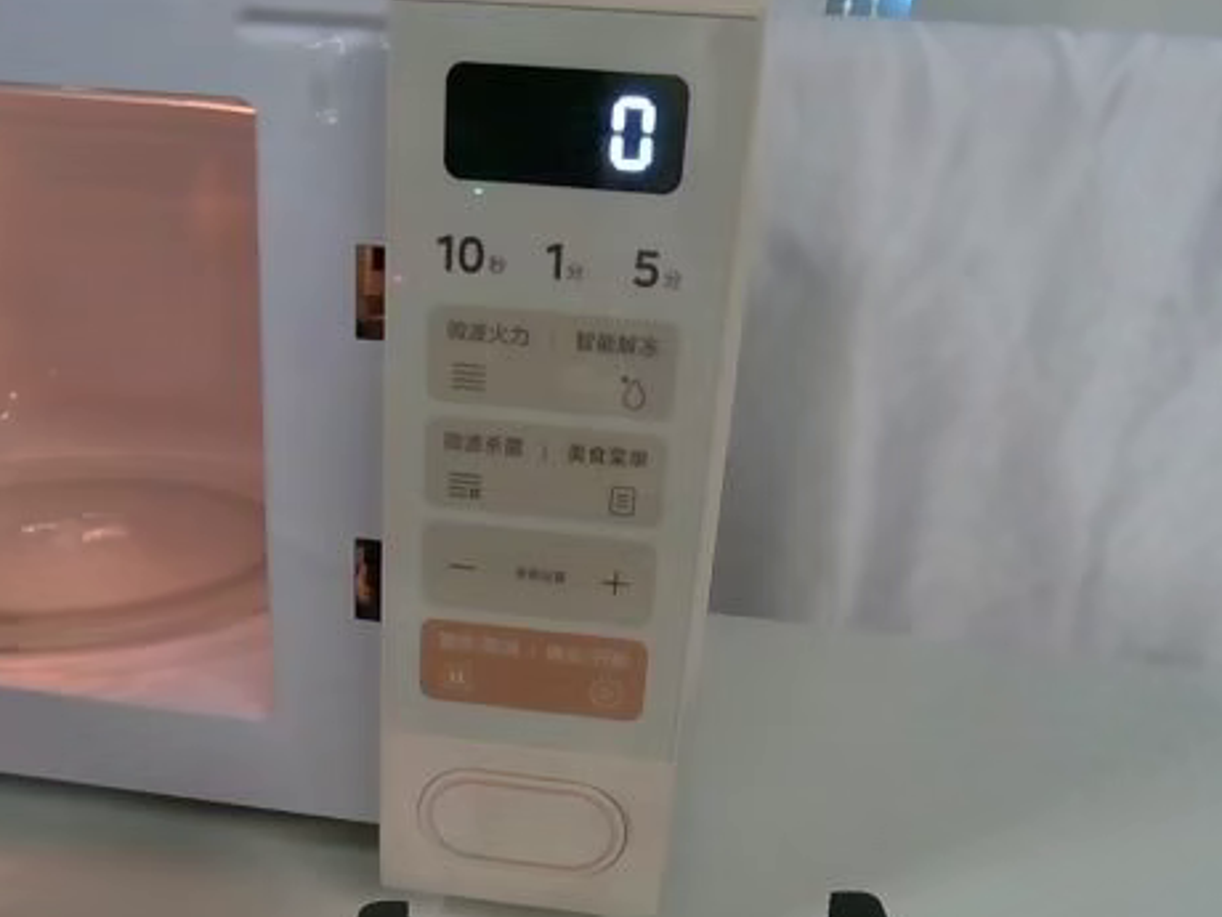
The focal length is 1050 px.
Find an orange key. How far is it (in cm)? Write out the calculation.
Pixel: (532, 673)
Opposite edges: (421, 658), (643, 681)
Span in pixels = √((643 − 421)² + (681 − 658)²) = 223 px
True span ≈ 5.8 cm
Distance from the camera = focal length × true span / span in pixels = 1050 × 5.8 / 223 = 27.3 cm
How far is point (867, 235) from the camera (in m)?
0.558
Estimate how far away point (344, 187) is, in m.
0.236
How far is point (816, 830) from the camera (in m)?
0.370
